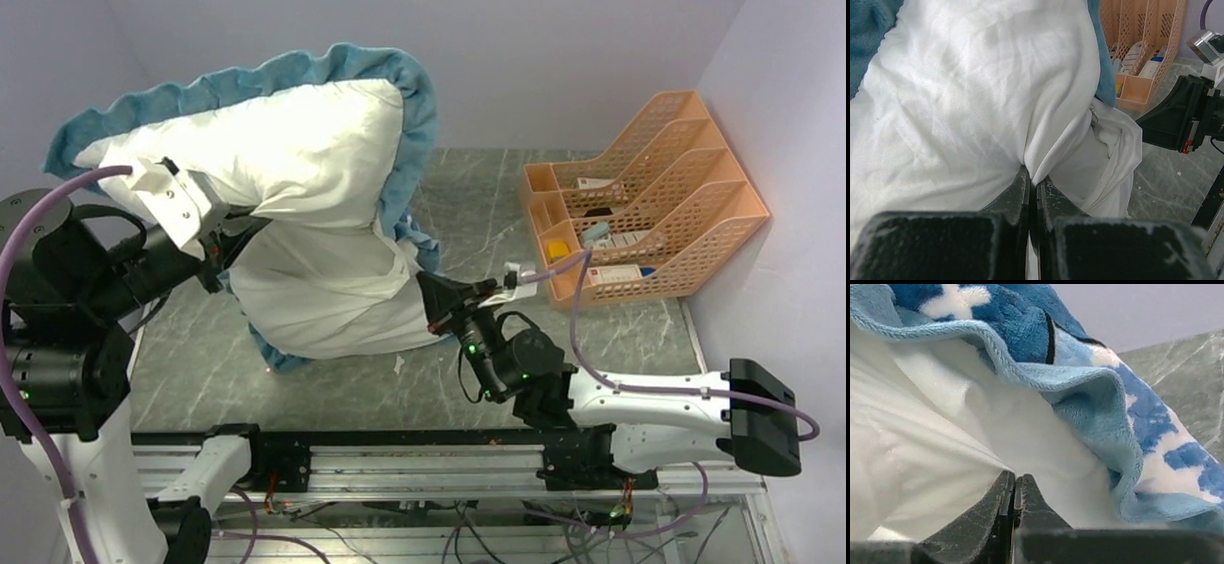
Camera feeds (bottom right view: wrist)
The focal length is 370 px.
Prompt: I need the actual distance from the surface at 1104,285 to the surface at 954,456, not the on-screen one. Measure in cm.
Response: Roughly 64.1 cm.

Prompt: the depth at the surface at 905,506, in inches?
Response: Roughly 6.7 in.

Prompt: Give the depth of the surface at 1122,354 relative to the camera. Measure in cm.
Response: Roughly 80.0 cm.

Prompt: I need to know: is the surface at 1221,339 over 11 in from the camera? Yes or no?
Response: Yes.

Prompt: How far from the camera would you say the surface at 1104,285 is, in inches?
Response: Roughly 28.2 in.

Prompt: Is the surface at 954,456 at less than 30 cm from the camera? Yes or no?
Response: Yes.

